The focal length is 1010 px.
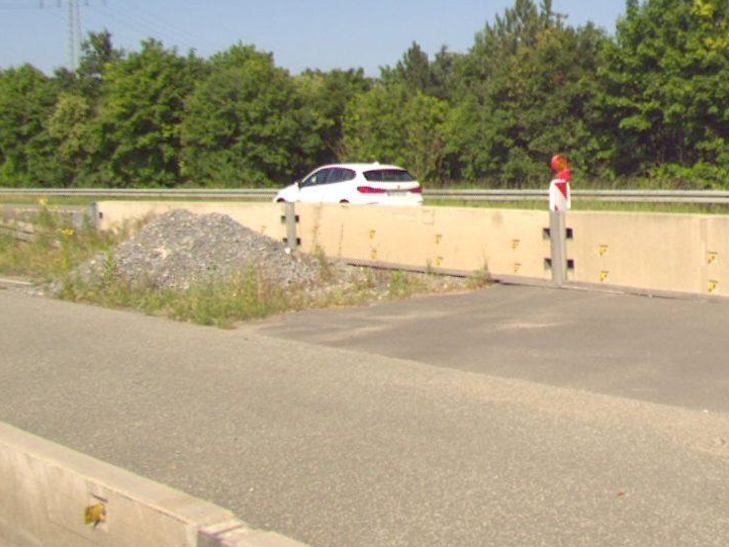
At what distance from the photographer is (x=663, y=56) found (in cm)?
3194

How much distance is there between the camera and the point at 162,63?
55125 mm

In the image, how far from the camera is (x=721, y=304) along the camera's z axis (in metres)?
9.41

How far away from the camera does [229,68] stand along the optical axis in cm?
5275

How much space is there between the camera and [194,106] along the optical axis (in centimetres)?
5169

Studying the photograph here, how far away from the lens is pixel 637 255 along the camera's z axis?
34.1ft

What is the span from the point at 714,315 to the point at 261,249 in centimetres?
659

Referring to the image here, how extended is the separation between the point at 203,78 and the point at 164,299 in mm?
45534

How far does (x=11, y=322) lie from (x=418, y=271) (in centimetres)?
482

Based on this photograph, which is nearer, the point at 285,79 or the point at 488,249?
the point at 488,249

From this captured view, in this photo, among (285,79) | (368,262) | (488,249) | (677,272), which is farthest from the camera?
(285,79)

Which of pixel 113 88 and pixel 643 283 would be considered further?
pixel 113 88

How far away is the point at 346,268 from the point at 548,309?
16.7 ft

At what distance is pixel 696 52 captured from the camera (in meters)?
29.8

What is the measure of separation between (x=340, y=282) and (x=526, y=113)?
25.4 meters

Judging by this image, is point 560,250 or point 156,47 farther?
point 156,47

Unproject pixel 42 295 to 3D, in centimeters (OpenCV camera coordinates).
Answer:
(-401, 23, 1426)

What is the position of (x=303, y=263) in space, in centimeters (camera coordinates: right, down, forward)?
(-75, -14, 1390)

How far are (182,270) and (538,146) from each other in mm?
25137

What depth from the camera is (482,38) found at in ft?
212

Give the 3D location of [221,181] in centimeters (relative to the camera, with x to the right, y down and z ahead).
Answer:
(-674, -448, 5187)

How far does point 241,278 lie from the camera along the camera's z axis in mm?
12123

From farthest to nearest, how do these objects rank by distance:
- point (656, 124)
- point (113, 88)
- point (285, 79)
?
point (113, 88) → point (285, 79) → point (656, 124)
